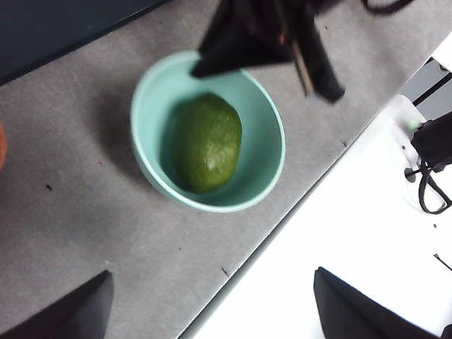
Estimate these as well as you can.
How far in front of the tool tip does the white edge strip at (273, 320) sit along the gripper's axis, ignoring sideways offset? About 160 mm.
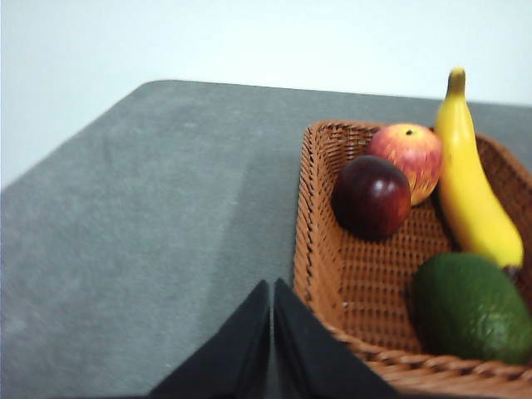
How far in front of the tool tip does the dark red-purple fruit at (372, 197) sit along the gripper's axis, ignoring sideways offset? About 168 mm.
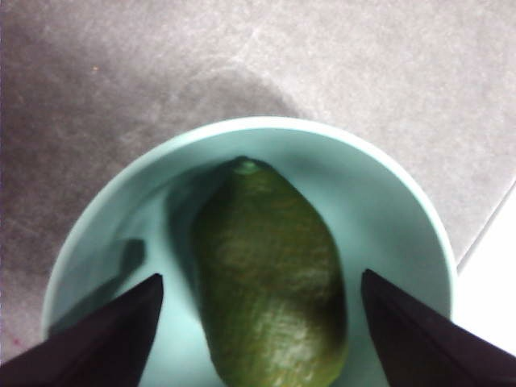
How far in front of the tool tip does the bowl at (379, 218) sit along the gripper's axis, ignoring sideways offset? About 16 mm.
